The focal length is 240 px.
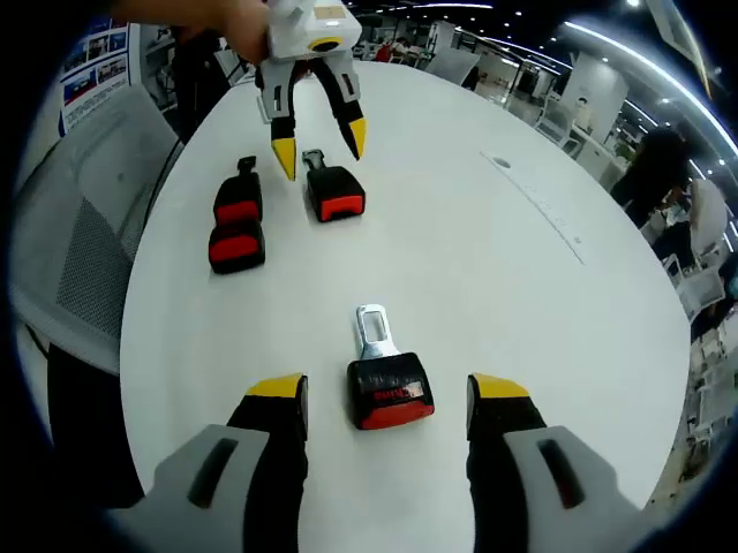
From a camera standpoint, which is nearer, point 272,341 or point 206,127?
point 272,341

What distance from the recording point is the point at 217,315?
0.561ft

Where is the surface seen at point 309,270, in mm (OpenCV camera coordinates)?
(-57, -6, 211)

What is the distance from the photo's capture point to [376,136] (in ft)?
1.248

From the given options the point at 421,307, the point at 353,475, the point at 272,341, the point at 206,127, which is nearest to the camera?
the point at 353,475

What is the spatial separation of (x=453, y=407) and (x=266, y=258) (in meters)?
0.203

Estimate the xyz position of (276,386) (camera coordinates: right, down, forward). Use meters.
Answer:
(-0.041, 0.046, 0.090)

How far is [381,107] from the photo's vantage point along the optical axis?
47.7cm

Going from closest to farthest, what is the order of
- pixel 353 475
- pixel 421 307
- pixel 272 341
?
pixel 353 475, pixel 272 341, pixel 421 307

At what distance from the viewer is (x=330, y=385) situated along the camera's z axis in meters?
0.157

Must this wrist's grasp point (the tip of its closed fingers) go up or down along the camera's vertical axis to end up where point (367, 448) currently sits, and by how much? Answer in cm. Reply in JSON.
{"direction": "down", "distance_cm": 5.3}

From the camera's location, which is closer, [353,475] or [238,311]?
[353,475]

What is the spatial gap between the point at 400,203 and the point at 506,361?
21.1 centimetres

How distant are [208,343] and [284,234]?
0.129 meters

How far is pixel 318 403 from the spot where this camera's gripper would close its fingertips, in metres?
0.054

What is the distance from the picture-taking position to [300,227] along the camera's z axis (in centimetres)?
23.9

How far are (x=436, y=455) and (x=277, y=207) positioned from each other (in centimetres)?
28.0

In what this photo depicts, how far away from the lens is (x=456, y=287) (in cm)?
22.5

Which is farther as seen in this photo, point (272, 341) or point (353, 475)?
point (272, 341)

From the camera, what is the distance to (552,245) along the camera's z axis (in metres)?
0.302

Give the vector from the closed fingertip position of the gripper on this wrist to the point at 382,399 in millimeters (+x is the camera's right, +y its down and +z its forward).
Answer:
(1, 11, 6)

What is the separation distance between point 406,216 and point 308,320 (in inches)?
6.47

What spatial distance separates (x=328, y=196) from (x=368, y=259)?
0.074m

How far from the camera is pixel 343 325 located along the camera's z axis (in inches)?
7.33

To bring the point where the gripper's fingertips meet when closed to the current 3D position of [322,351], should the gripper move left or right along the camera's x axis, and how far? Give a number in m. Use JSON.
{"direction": "left", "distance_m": 0.042}

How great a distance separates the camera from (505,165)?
417mm

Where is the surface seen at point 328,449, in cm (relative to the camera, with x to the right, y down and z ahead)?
(-3.0, 11.4, 12.9)
